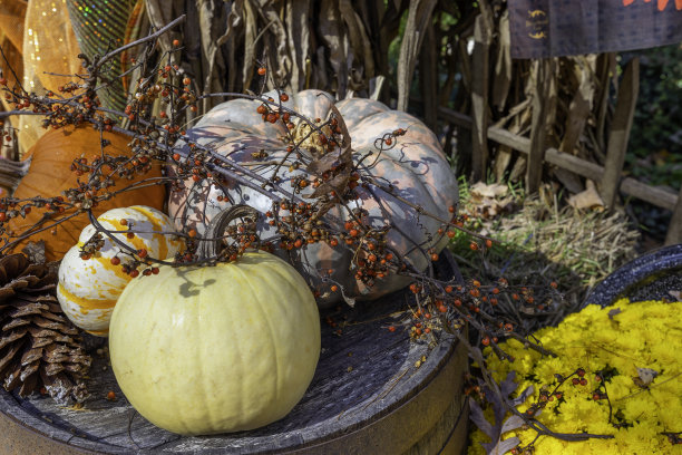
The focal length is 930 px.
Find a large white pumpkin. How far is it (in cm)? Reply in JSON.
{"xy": [216, 344], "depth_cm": 81.9}
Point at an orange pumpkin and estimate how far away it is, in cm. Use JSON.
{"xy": [62, 178], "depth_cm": 100.9}
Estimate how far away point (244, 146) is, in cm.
101.1
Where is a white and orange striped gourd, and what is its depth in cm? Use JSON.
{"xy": [99, 270], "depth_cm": 91.1}
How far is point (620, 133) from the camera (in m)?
1.464
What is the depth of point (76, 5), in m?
1.172
